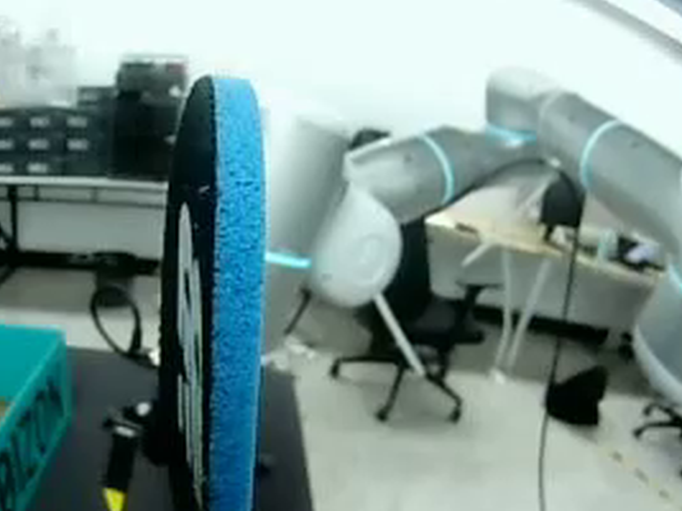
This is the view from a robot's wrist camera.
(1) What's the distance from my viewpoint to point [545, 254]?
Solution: Roughly 2934 mm from the viewpoint.
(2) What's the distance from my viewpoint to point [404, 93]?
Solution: Roughly 3197 mm from the viewpoint.
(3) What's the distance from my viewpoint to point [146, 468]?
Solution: Roughly 694 mm from the viewpoint.
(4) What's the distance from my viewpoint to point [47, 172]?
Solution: Roughly 2580 mm from the viewpoint.
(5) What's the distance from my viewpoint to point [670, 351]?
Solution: Roughly 393 mm from the viewpoint.
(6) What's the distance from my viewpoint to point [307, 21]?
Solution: Roughly 3004 mm from the viewpoint.
